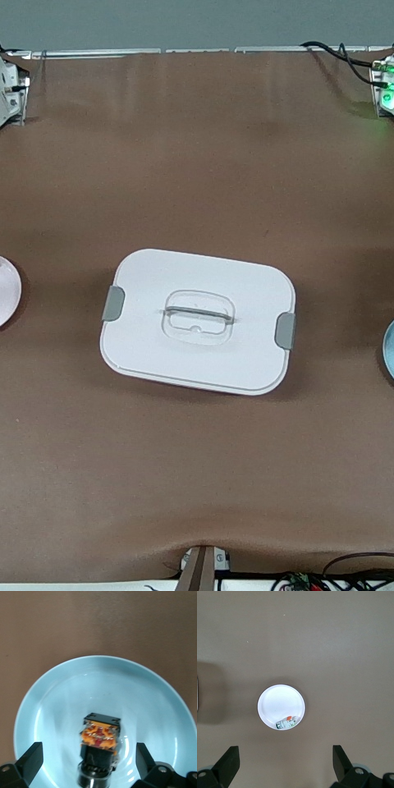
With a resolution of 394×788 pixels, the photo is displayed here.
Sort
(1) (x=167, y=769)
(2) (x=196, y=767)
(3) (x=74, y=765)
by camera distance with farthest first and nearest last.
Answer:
(3) (x=74, y=765)
(2) (x=196, y=767)
(1) (x=167, y=769)

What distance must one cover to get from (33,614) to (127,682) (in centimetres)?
13.3

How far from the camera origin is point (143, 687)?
15.5 centimetres

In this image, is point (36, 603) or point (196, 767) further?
point (36, 603)

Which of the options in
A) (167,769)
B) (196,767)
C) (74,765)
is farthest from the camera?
(74,765)

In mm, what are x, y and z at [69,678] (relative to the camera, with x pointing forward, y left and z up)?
(169, 31, 11)

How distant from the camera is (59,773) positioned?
7.09 inches

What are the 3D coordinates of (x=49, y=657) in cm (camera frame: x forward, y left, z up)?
(18.2, 5.6, 3.6)

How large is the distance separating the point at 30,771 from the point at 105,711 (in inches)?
3.39

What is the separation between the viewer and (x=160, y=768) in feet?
0.34

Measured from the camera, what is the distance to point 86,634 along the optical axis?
0.17 meters

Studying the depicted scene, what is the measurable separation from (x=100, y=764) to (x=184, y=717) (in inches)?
3.47

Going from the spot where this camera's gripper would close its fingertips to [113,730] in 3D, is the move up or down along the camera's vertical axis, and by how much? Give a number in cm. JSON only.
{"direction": "up", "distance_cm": 2.7}

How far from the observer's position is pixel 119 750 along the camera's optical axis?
6.58 inches

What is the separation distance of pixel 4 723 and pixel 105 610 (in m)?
0.18

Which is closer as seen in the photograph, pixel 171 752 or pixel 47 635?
pixel 171 752

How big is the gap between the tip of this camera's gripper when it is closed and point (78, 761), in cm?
2.4

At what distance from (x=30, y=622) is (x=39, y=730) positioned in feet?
0.41

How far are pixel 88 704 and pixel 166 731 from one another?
8.2 cm

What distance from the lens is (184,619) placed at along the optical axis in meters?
0.15

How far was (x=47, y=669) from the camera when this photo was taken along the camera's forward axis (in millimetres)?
183

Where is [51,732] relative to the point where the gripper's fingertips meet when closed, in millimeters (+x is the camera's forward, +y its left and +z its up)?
(16, 44, 15)

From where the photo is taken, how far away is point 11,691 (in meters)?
0.20

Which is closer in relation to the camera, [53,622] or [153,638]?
[153,638]

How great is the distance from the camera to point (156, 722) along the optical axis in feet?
0.52

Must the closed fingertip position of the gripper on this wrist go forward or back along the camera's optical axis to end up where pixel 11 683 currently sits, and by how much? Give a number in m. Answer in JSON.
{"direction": "forward", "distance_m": 0.031}

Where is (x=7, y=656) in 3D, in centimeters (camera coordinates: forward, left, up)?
(19.3, 11.1, 4.0)
